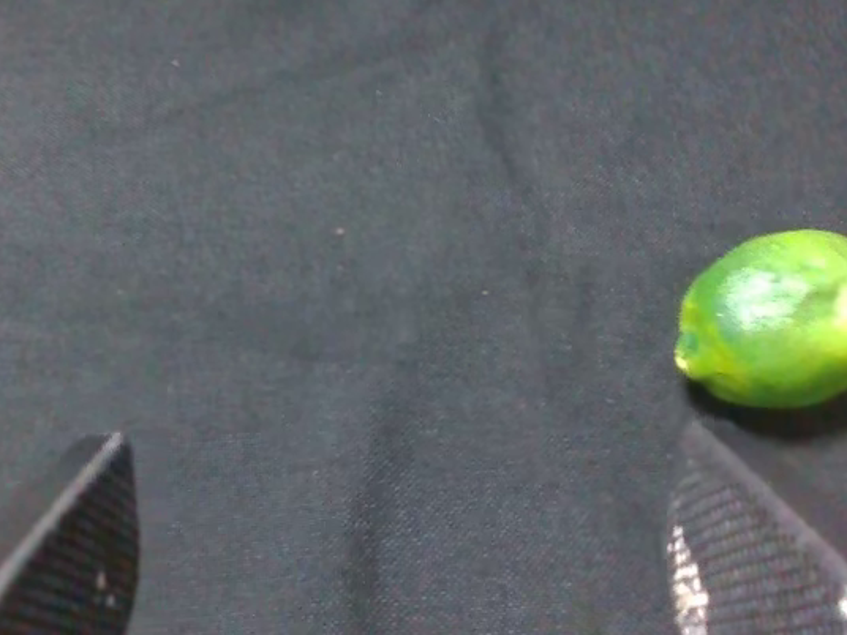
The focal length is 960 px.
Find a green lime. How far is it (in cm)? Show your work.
Pixel: (778, 318)
Edge pixels: (771, 234), (771, 408)
Apparent span = 408 - 234 = 174 px
Real span ≈ 6.4 cm
Distance from the camera = focal length · real span / apparent span = 960 · 6.4 / 174 = 35.3 cm
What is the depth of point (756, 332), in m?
0.346
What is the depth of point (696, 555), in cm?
10.6
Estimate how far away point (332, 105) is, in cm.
46.7
